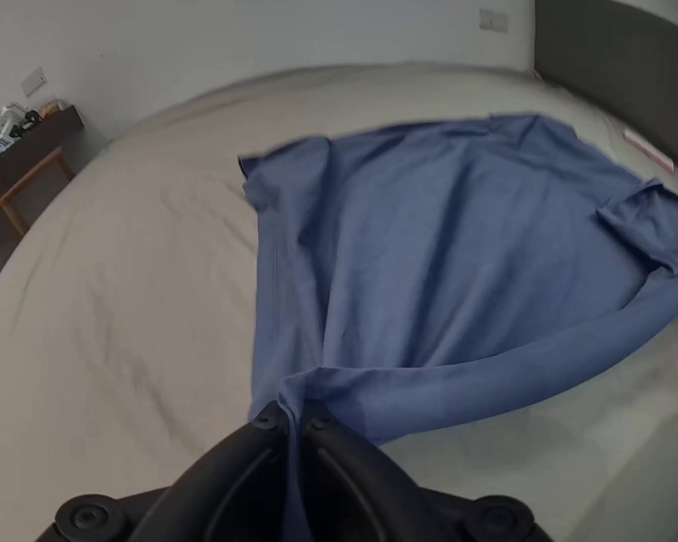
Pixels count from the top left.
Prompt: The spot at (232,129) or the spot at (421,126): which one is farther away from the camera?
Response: spot at (232,129)

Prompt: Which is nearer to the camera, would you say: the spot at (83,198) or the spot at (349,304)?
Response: spot at (349,304)

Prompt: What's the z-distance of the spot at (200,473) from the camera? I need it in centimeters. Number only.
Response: 5.5

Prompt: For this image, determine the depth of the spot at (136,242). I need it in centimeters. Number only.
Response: 31.6

